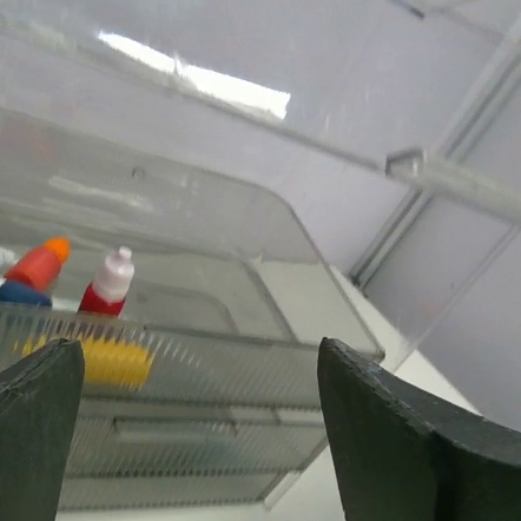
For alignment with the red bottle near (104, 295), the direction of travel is left.
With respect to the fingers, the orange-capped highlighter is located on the left.
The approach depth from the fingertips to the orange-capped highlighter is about 100 millimetres.
